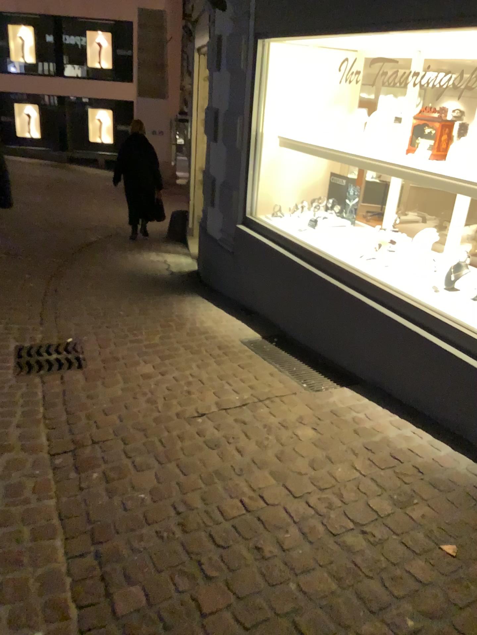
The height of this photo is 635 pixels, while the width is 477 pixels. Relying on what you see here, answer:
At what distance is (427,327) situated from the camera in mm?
2568

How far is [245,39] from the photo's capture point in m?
3.74

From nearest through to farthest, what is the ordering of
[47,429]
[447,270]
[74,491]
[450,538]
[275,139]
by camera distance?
[450,538] < [74,491] < [47,429] < [447,270] < [275,139]

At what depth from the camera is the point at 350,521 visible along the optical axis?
1.83 m

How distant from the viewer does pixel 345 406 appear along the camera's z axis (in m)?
2.64

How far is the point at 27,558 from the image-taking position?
5.48 ft

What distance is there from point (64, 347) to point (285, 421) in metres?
1.57

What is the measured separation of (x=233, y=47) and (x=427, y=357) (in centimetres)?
282

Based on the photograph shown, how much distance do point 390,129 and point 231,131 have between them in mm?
1325

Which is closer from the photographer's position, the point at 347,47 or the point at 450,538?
the point at 450,538

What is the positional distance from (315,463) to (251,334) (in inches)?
62.1

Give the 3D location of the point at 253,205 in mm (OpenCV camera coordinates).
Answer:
(124, -822, 4176)

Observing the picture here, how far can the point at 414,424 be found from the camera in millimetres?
2539

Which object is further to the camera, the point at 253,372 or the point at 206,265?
the point at 206,265

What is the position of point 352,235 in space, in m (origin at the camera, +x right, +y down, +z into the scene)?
(0.81, -0.53, 3.74)

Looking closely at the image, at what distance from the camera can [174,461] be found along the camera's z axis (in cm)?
218

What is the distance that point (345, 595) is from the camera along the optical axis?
1536 millimetres

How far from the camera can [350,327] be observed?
9.91 ft

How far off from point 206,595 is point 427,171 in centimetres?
226

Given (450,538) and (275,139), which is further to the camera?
(275,139)

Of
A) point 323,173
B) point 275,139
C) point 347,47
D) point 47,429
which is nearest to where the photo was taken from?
point 47,429

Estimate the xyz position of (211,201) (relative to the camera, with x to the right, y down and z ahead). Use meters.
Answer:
(-0.23, -0.98, 4.75)

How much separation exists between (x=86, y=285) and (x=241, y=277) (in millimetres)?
1377
